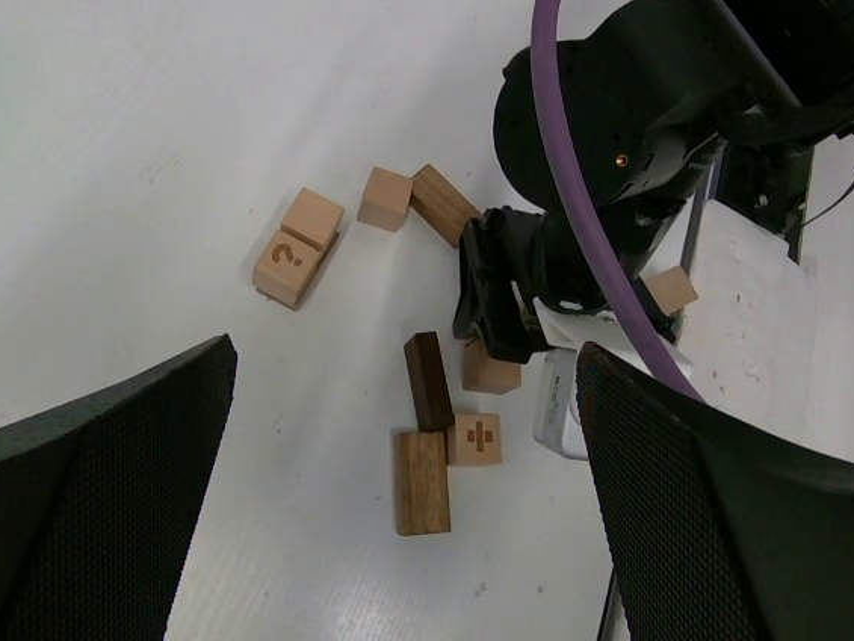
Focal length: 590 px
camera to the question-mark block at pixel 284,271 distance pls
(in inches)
I'd say 13.7 inches.
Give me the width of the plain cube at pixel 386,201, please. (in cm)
Something like 3.1 centimetres.
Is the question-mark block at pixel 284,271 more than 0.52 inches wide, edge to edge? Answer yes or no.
Yes
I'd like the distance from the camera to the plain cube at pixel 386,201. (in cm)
I'd say 40.1 centimetres.
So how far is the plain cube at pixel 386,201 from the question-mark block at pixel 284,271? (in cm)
roughly 9.1 centimetres
